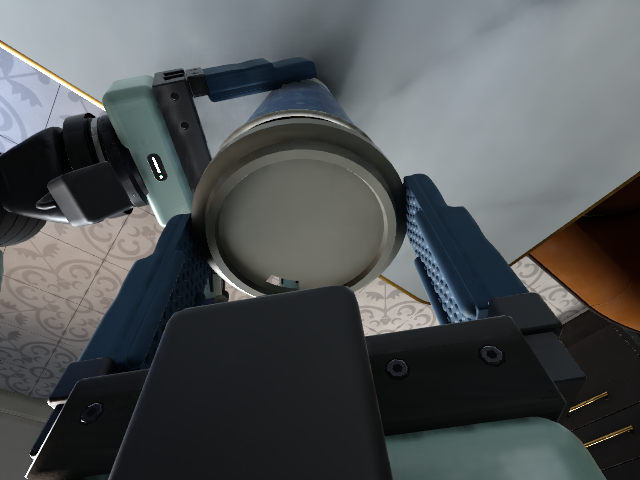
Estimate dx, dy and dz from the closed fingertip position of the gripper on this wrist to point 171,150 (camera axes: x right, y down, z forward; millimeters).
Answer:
(-88, -49, 68)

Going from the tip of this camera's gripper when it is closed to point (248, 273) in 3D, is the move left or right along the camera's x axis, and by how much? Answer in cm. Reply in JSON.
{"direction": "left", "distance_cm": 2.5}

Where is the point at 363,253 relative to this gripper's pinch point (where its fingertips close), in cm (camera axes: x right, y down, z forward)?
(2.8, 1.5, -0.1)

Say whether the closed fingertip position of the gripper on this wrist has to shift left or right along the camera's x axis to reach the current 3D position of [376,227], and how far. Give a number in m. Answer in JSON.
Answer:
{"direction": "right", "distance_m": 0.032}

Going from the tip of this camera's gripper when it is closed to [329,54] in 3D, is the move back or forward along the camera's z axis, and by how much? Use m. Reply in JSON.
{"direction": "forward", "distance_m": 0.122}

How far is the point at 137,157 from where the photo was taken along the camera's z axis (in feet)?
0.722

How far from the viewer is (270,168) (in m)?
0.130

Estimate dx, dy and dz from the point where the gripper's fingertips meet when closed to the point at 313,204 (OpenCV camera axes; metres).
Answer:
(0.006, -0.006, -0.018)

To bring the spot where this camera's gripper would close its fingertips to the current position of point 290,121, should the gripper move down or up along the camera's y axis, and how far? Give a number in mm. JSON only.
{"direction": "up", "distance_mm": 34}

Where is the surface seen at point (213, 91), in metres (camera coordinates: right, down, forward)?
(-0.068, -0.095, 0.224)

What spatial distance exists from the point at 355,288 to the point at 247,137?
8.4 centimetres

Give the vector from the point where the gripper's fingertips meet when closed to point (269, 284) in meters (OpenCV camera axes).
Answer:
(-0.016, 0.030, 0.006)

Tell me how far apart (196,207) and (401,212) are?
0.277 ft

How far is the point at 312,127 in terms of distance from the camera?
125 millimetres

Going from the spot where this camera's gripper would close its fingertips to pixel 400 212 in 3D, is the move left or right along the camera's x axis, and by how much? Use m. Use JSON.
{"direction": "right", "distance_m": 0.042}

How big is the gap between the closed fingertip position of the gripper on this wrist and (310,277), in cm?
2.7

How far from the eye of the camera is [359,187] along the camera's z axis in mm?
137

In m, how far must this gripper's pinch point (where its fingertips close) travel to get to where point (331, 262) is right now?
0.023

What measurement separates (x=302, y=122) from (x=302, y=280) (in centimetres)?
7.2

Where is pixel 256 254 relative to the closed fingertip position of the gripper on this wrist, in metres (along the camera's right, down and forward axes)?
(-0.020, 0.015, -0.005)
